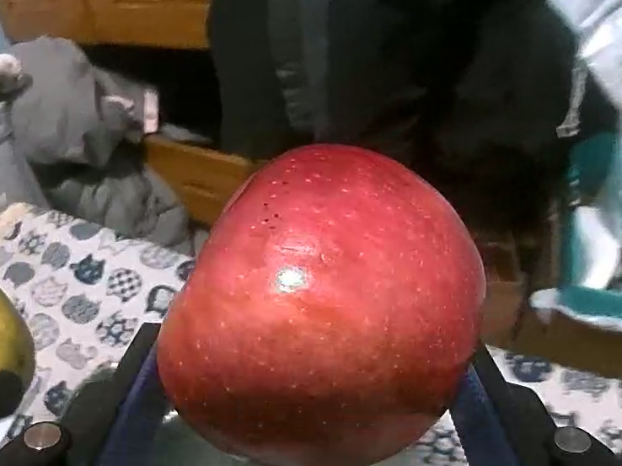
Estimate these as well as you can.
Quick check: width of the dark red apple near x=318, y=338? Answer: 0.053 metres or so.
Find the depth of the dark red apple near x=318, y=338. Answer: Estimated at 0.079 metres.
